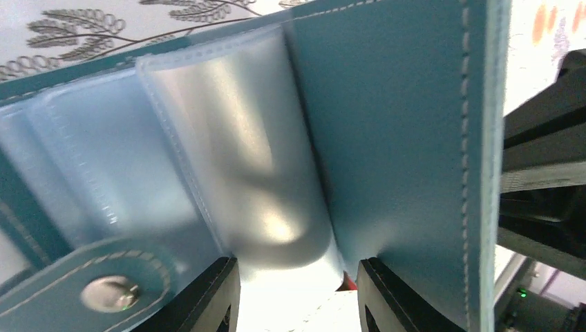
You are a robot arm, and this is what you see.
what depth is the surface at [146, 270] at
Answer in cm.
Close to 8.9 cm.
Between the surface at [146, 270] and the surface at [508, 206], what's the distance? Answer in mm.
About 135 mm.
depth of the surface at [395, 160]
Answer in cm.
Roughly 7.0 cm.
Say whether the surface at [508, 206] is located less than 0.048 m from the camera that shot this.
No
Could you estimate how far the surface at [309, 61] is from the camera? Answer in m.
0.082 m, roughly.
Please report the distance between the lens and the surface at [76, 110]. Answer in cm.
Its depth is about 7.2 cm.
